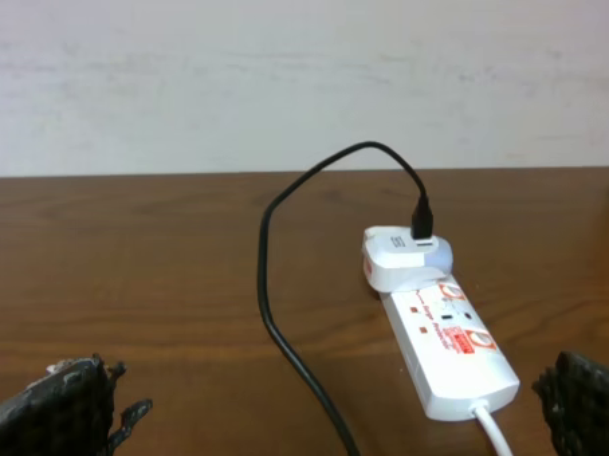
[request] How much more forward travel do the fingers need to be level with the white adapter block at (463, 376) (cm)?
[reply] 13.9 cm
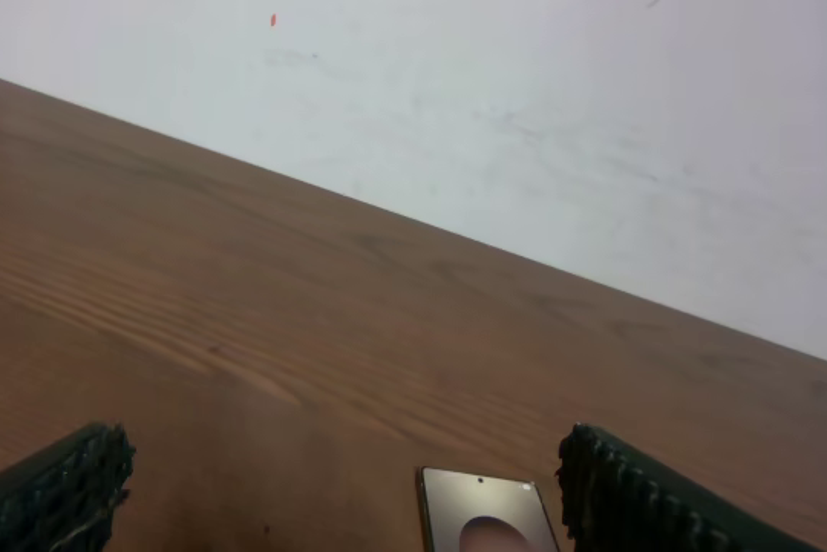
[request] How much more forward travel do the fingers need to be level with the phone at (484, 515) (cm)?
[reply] 11.9 cm
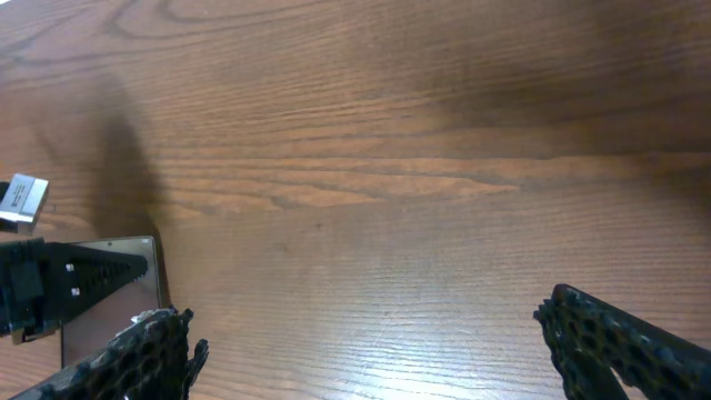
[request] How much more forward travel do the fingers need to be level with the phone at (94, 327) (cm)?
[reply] 20.0 cm
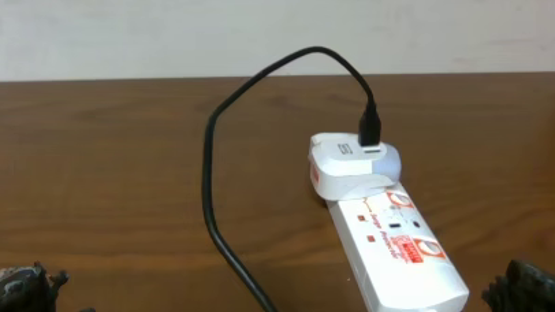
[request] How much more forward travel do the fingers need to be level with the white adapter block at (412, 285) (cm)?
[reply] 13.9 cm
